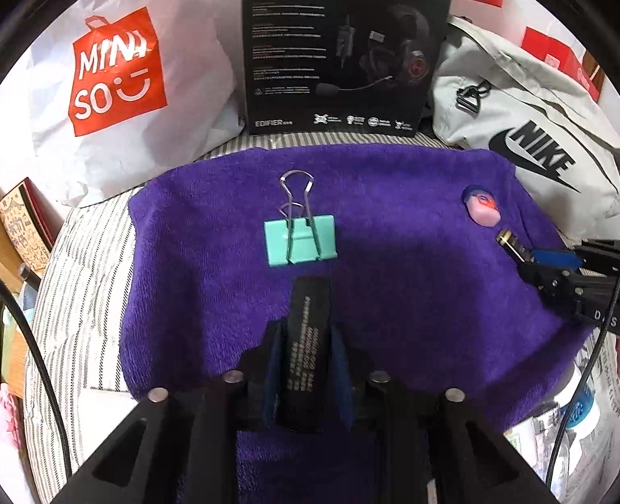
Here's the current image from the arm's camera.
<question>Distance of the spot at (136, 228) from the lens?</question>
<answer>The distance between the lens and the spot at (136, 228) is 133 mm.</answer>
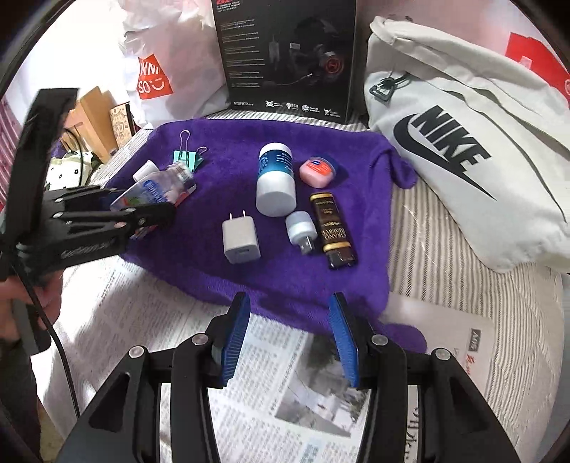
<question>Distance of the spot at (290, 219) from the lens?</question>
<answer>The distance between the lens and the spot at (290, 219) is 181 mm.</answer>
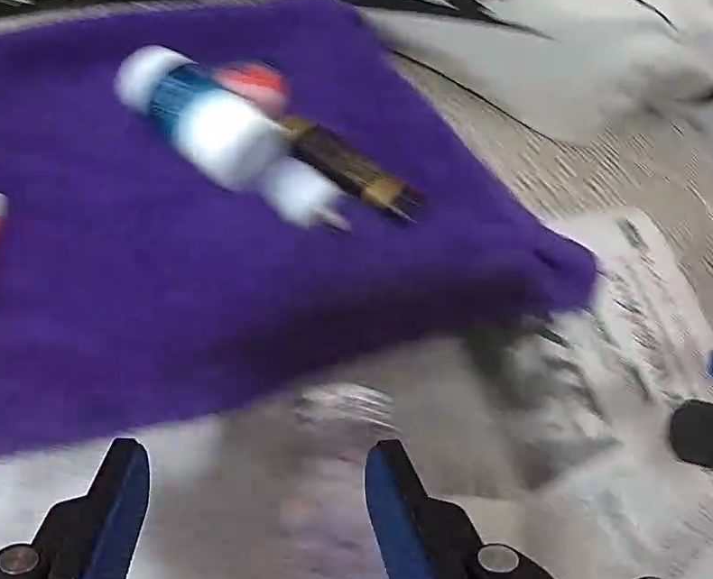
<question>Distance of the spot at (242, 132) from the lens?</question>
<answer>The distance between the lens and the spot at (242, 132) is 215 mm.</answer>
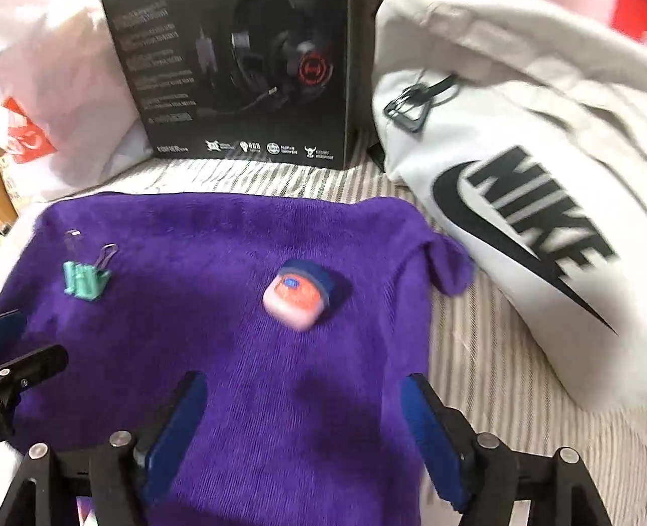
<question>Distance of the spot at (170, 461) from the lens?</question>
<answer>The distance between the lens and the spot at (170, 461) is 66 mm.</answer>
